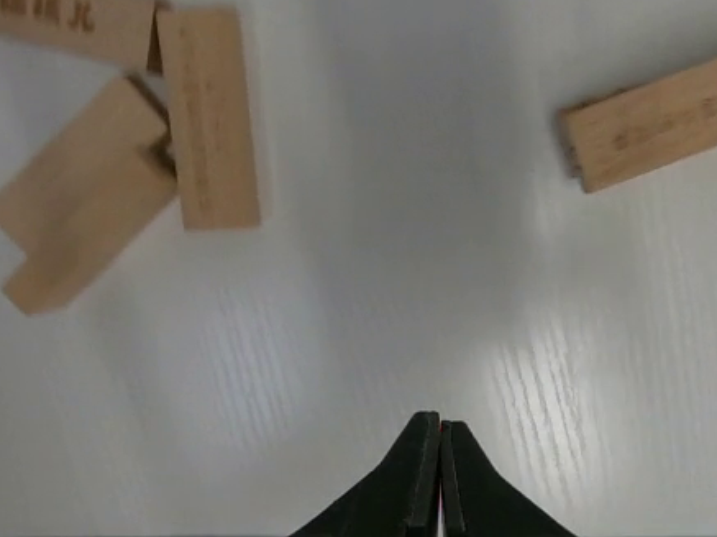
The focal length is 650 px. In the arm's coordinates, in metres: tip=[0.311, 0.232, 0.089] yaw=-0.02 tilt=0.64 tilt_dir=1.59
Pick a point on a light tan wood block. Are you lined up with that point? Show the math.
Light tan wood block: at (135, 188)
Where the gripper would land if lowered vertically: (443, 343)
Gap right in the image ≈ -0.106 m
Gap up in the image ≈ 0.060 m
Image right, in the arm's axes = (cos(yaw), sin(yaw)) = (cos(-0.02), sin(-0.02)) = (1.000, -0.020)
Image up, in the arm's axes = (-sin(yaw), cos(yaw)) = (0.020, 1.000)
Move = gap right × image right + gap up × image up = -0.106 × (1.000, -0.020) + 0.060 × (0.020, 1.000) = (-0.105, 0.062) m
Target = tip + move = (0.311, 0.232) + (-0.105, 0.062) = (0.206, 0.294) m
Distance to move = √((-0.105)² + 0.062²) = 0.122 m
Lined up (within 0.02 m)? 0.122 ≥ 0.02, so no
